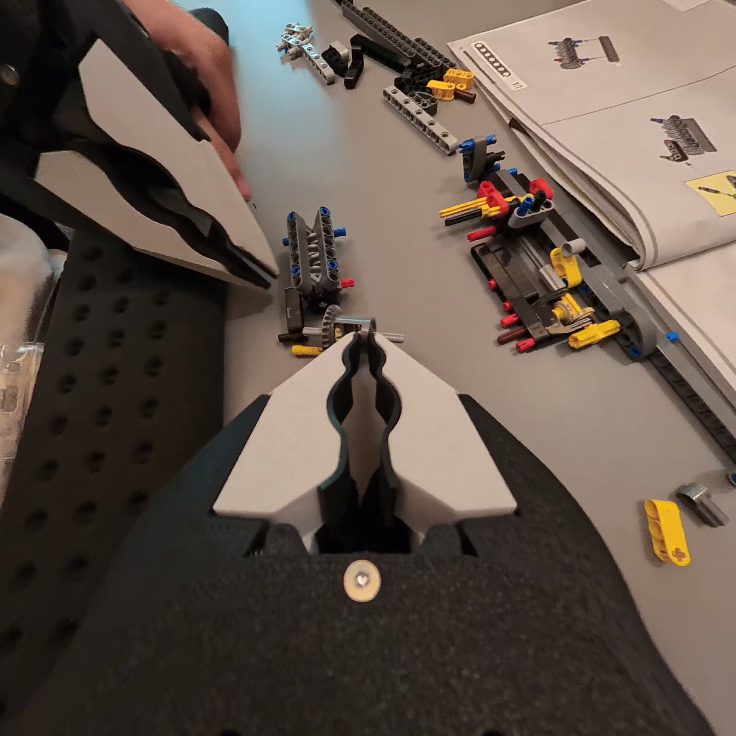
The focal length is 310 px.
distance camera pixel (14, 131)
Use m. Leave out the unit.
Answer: 0.125
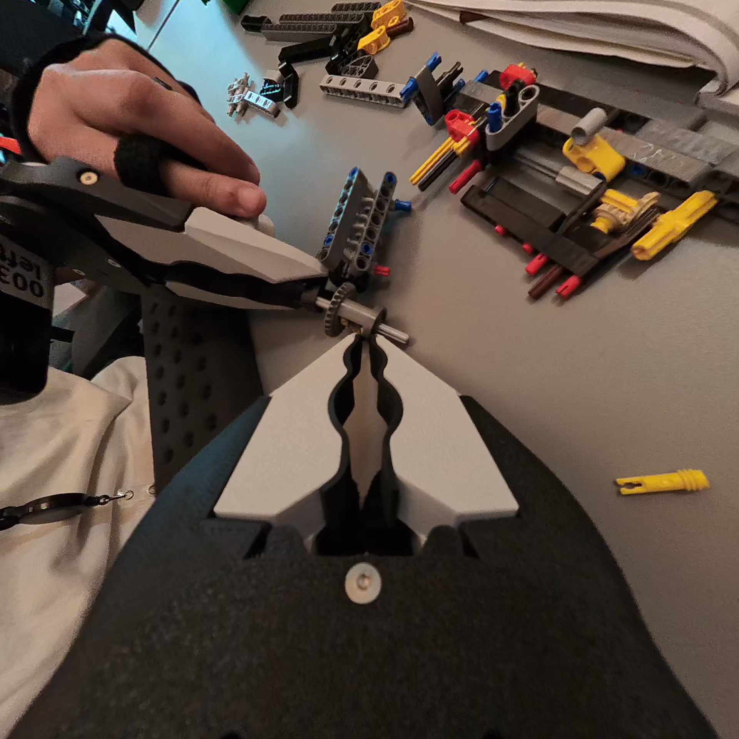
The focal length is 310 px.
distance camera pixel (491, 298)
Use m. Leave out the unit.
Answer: 0.138
